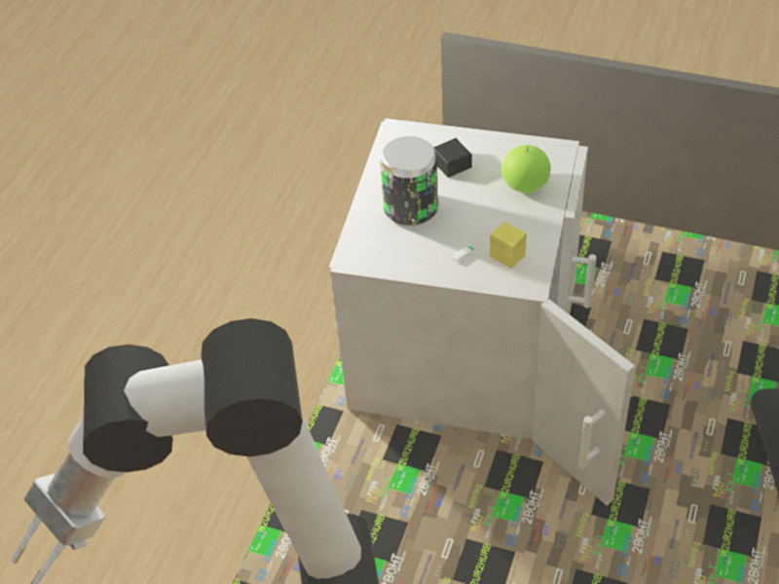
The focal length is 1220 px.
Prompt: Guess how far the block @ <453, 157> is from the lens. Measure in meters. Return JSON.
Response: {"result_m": 1.78}

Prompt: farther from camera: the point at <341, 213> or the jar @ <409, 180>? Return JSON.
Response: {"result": "point at <341, 213>"}

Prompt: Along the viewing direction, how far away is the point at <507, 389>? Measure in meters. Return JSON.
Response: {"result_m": 1.79}

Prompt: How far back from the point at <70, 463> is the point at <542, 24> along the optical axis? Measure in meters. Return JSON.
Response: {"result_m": 2.57}

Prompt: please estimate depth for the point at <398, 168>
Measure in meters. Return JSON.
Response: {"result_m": 1.65}

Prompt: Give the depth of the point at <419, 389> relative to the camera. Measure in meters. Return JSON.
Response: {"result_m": 1.84}

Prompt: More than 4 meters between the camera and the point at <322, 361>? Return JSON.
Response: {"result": false}

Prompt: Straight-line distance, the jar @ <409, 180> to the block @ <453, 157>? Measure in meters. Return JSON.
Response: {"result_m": 0.14}

